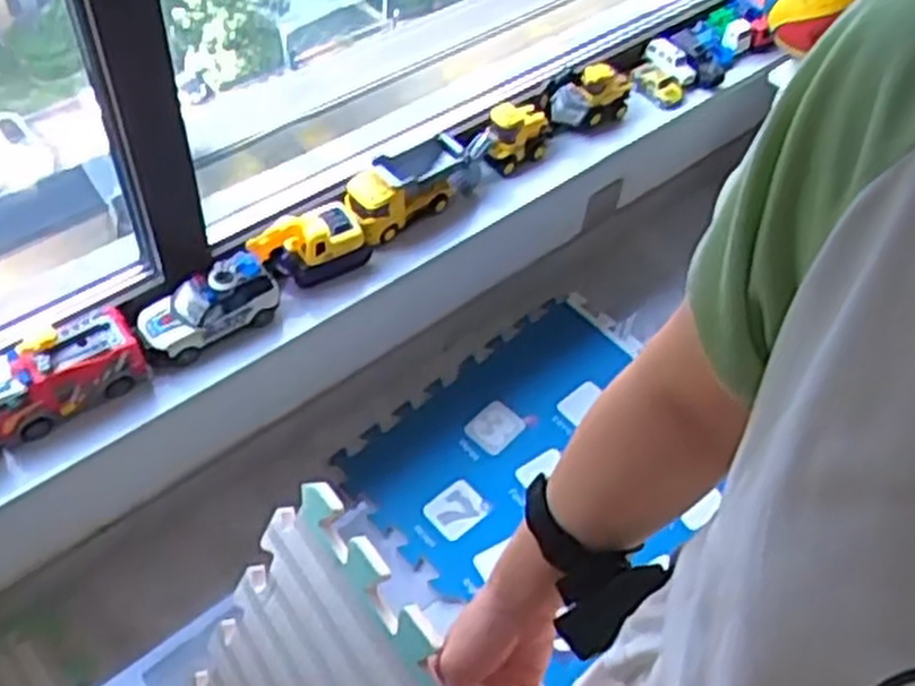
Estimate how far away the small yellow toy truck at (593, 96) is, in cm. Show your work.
Edge pixels: (544, 92), (630, 92)
Actual size ≈ 14.4 cm
Size in pixels = 630 - 544 = 86 px
Focal length ≈ 910 px
Distance from the camera = focal length · actual size / size in pixels = 910 · 14.4 / 86 = 152.4 cm
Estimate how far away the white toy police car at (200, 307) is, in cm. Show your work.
Edge pixels: (142, 344), (274, 277)
Actual size ≈ 19.3 cm
Size in pixels = √((274 - 142)² + (344 - 277)²) = 148 px
Distance from the camera = focal length · actual size / size in pixels = 910 · 19.3 / 148 = 118.7 cm
